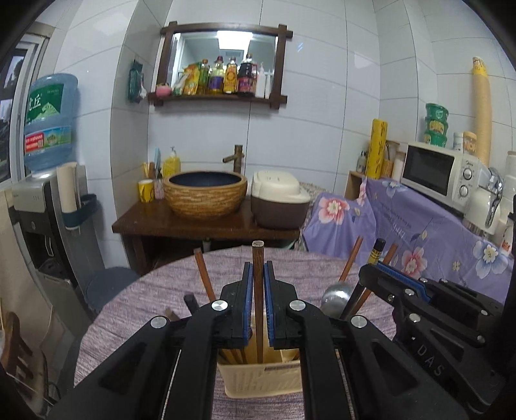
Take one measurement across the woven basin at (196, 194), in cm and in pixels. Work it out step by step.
Physical size: about 33.7 cm
Opposite edges: (164, 195), (245, 195)
Size in pixels = 245 - 164 = 81 px
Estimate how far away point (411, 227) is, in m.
0.678
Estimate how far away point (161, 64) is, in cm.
77.0
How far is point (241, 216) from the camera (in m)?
0.840
